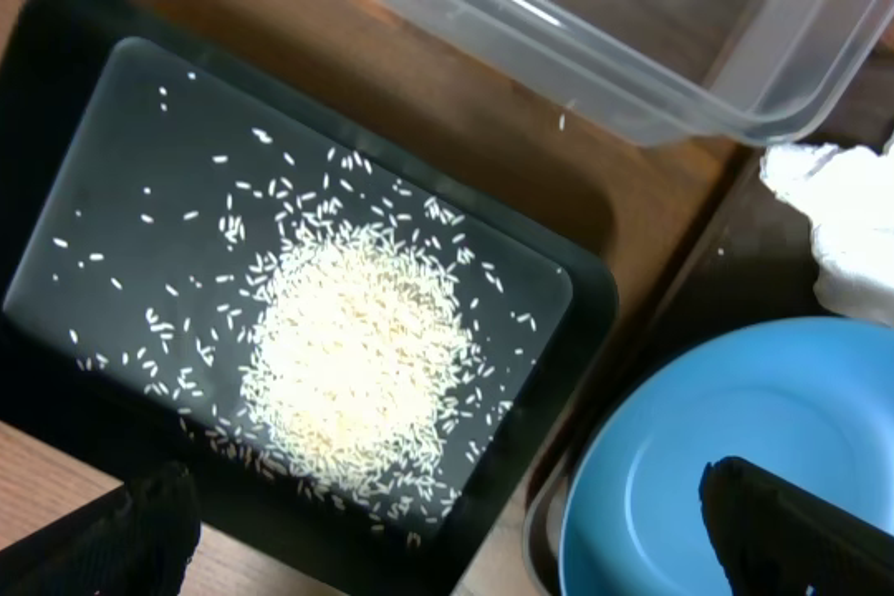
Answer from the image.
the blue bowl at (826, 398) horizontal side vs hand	right
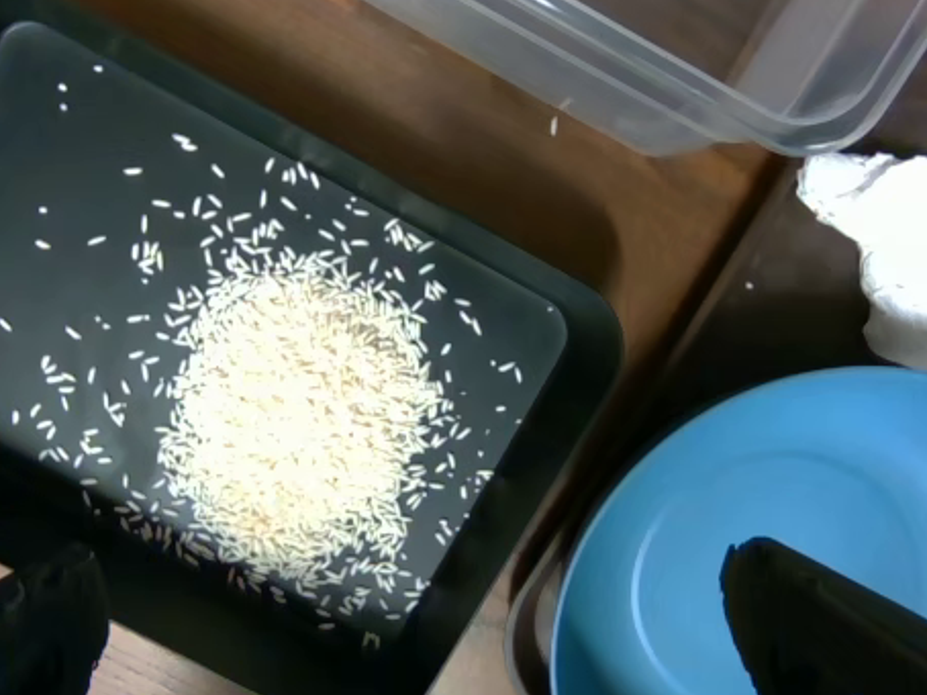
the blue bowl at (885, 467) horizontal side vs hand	right
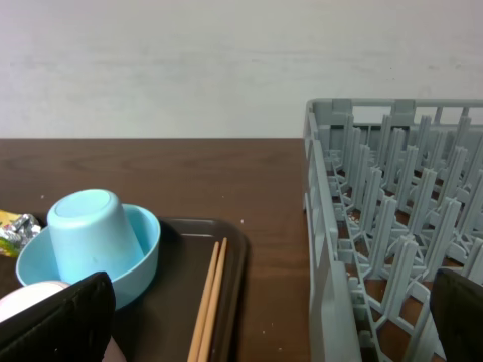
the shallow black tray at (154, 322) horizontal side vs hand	left
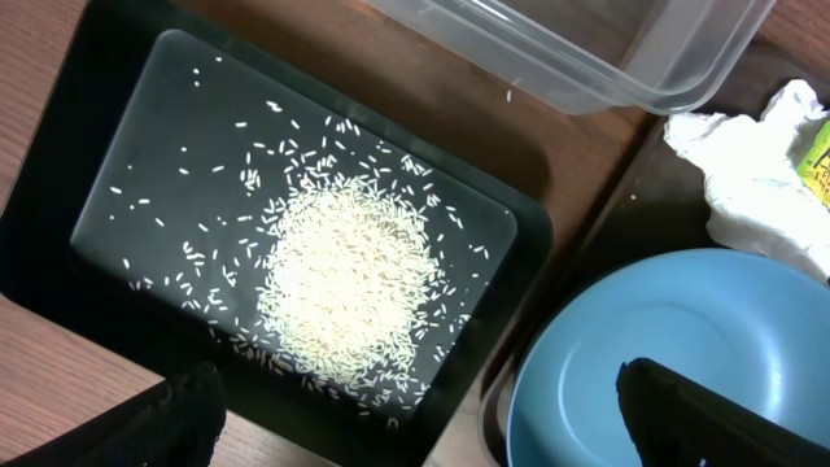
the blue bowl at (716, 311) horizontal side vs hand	right
